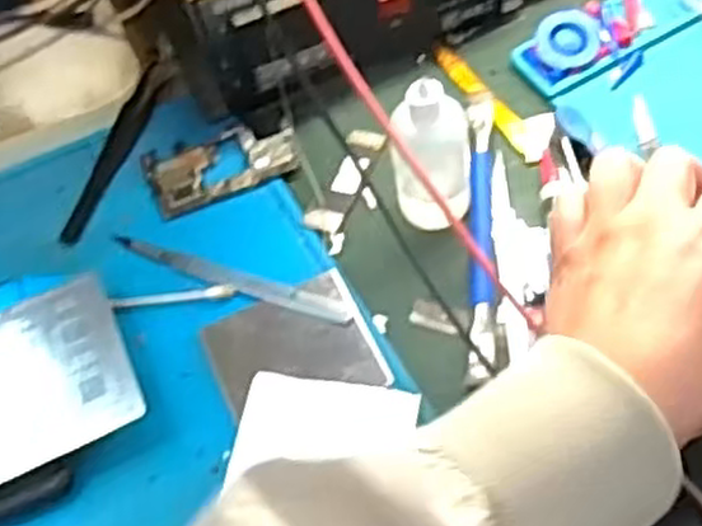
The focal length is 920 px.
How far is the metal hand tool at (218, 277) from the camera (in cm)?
43.0
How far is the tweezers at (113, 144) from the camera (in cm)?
47.6
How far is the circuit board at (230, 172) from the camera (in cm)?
47.1
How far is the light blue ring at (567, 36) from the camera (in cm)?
49.8
